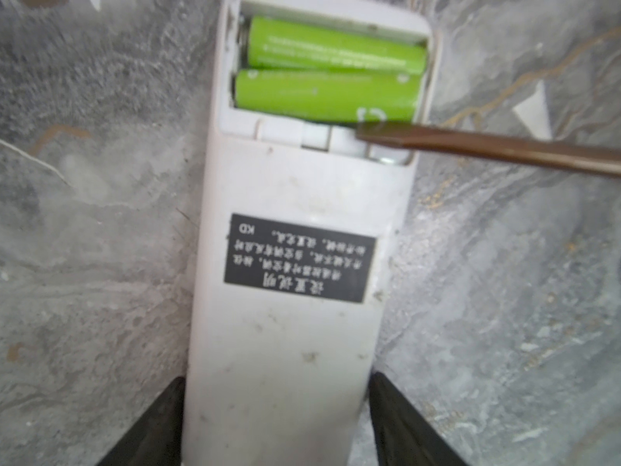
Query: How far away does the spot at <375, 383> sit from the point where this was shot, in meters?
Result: The distance from the camera to the spot at <375, 383> is 0.090m.
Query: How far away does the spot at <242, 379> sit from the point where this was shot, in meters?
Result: The distance from the camera to the spot at <242, 379> is 0.071m.
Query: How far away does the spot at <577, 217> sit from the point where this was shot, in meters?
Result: The distance from the camera to the spot at <577, 217> is 0.097m.
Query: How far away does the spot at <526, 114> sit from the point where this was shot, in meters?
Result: The distance from the camera to the spot at <526, 114> is 0.087m.
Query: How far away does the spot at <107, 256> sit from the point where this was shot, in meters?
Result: The distance from the camera to the spot at <107, 256> is 0.078m.
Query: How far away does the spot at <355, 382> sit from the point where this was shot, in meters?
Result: The distance from the camera to the spot at <355, 382> is 0.077m.
